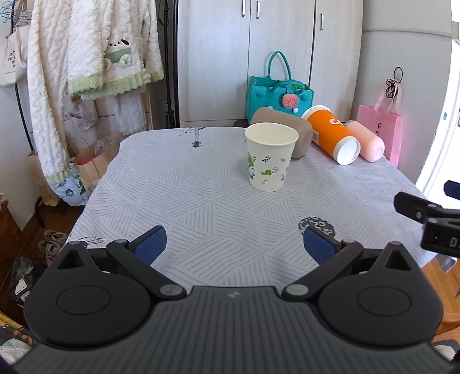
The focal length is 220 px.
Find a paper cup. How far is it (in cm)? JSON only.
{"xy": [270, 157], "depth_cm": 25.8}
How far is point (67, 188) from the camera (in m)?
0.88
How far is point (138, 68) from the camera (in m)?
0.62
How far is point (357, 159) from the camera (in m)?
0.40
